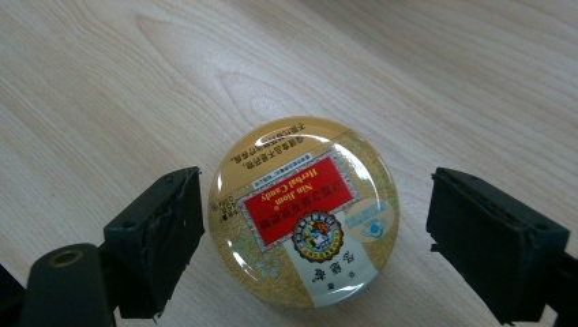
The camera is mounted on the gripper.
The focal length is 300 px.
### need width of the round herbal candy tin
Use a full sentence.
To grasp the round herbal candy tin, the gripper must open about 7.0cm.

